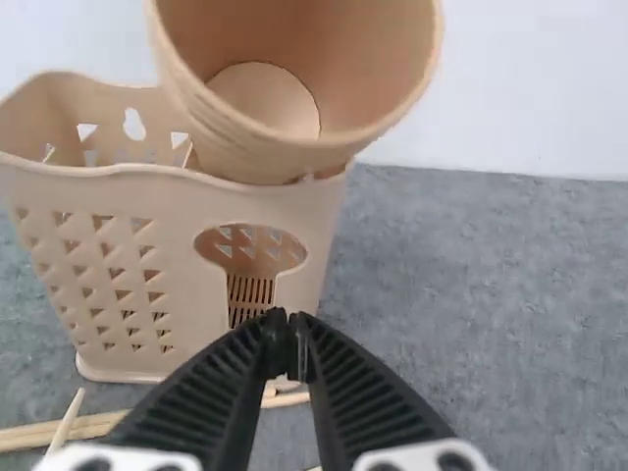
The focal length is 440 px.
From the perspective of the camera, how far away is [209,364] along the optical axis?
0.100m

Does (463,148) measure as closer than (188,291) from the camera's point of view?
No

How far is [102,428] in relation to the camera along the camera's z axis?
23.7cm

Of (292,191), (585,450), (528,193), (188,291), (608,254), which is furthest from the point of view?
(528,193)

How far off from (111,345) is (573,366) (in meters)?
0.300

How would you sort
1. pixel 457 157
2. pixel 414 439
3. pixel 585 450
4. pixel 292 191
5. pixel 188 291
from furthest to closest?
pixel 457 157 > pixel 585 450 > pixel 188 291 > pixel 292 191 > pixel 414 439

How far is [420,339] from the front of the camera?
30.7 centimetres

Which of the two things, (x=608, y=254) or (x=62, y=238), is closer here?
(x=62, y=238)

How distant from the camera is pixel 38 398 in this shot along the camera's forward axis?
24.6 cm

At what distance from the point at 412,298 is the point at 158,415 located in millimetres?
267

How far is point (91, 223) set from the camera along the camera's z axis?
0.188m

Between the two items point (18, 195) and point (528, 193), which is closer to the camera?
point (18, 195)

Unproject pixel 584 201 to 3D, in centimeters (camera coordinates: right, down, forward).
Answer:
(26.6, -3.5, 45.4)

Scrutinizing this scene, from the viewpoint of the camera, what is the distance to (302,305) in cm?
23.9

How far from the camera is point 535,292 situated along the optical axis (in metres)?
0.353

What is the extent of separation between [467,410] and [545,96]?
0.343 m

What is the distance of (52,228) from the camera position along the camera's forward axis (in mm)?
190

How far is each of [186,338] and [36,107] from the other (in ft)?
0.452

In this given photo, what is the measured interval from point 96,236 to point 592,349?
0.328 meters

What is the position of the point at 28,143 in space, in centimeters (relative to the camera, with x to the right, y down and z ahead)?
(-13.2, -4.1, 19.8)

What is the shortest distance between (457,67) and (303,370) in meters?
0.399

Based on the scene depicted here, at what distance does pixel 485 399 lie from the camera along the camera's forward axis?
28.0 cm

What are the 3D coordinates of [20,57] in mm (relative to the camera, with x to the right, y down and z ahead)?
(-273, -161, 396)
